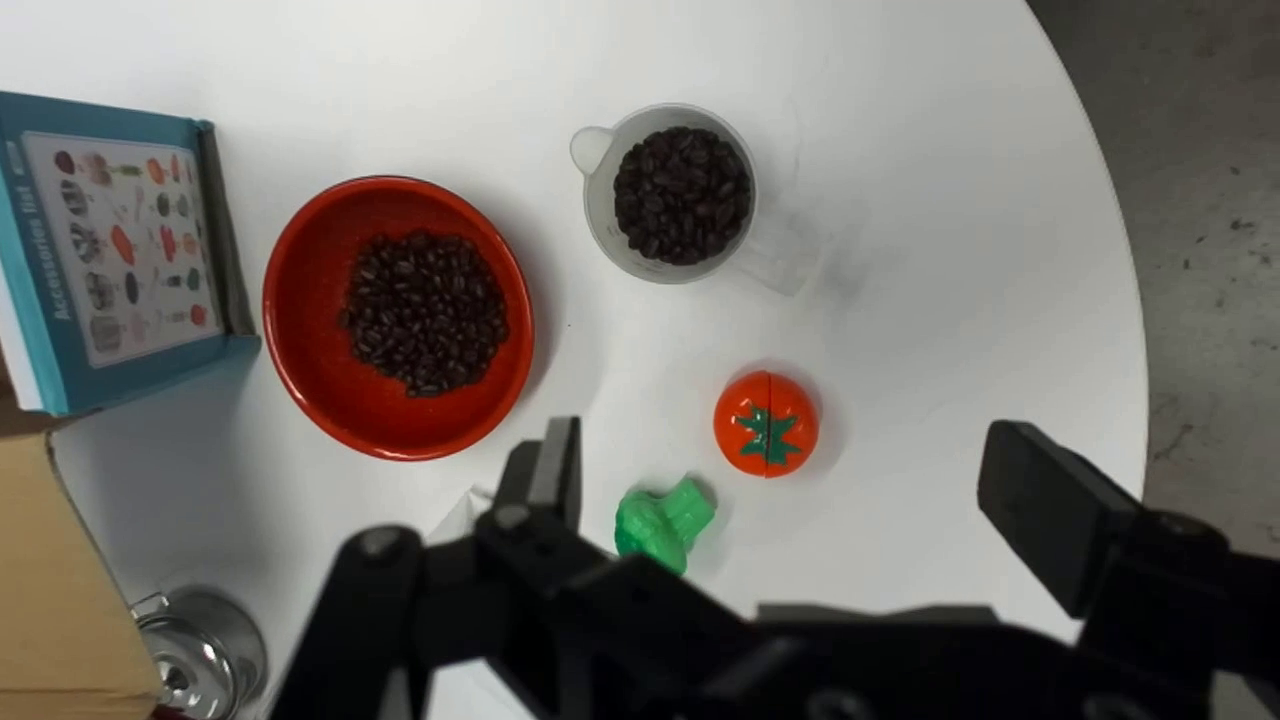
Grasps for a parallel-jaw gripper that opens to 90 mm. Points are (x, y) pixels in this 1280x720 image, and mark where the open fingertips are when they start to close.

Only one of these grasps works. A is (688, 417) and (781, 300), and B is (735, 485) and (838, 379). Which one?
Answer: B

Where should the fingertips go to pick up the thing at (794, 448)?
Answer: [[697, 415], [835, 419]]

